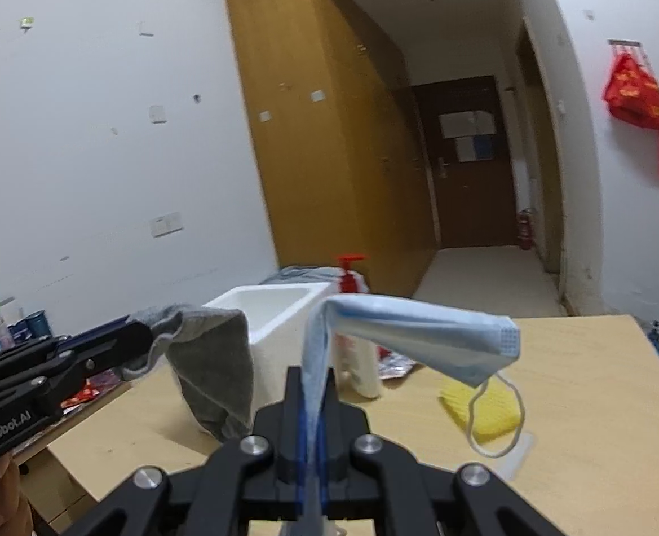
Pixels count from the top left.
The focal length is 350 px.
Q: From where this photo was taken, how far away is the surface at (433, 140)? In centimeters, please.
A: 386.2 centimeters
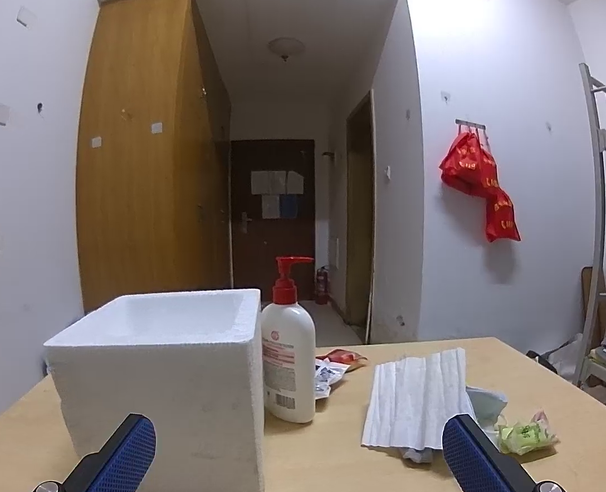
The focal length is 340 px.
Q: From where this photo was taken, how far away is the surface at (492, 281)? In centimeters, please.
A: 175.3 centimeters
